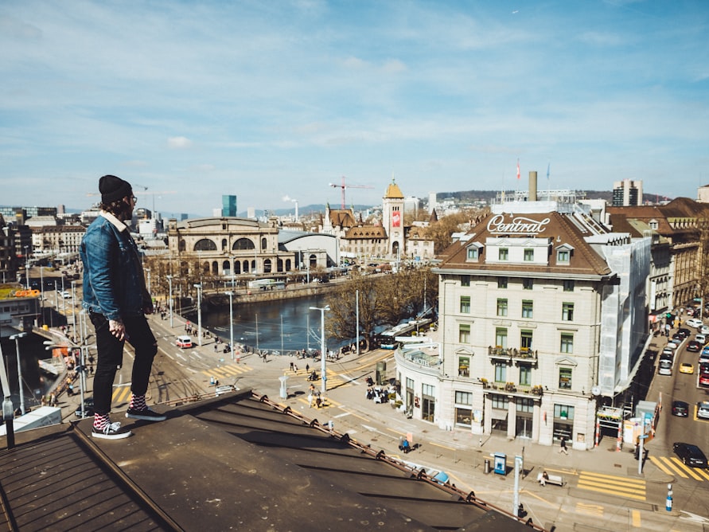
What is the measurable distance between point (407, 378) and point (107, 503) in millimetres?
31986

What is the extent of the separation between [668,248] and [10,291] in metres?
88.8

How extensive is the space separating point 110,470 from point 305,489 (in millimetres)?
2350

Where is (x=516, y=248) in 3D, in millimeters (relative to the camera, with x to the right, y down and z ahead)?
(10105, -1107, 32092)

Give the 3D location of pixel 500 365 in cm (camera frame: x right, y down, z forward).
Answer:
(916, 626, 3225)

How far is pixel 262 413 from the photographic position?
1017 cm

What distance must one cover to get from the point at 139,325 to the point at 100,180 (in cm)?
222

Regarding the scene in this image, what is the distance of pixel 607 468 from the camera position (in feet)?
91.7

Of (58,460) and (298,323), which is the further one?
(298,323)

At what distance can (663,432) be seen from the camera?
33.0 meters

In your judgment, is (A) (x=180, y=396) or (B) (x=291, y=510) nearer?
(B) (x=291, y=510)

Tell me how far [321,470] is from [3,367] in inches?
256

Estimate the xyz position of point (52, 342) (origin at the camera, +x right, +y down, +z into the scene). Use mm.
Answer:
(-37684, 9485, 63263)

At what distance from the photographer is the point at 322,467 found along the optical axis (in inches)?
293

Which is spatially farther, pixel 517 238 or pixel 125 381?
pixel 125 381

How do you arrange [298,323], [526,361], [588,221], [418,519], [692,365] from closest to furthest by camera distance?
[418,519], [526,361], [588,221], [692,365], [298,323]

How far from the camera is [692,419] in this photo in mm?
35476

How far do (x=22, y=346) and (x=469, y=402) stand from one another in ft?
196

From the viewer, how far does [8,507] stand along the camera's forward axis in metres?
5.16

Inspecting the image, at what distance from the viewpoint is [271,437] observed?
332 inches

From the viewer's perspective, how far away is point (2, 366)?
364 inches

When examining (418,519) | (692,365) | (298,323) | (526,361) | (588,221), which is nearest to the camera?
(418,519)

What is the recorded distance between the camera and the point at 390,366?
161 feet
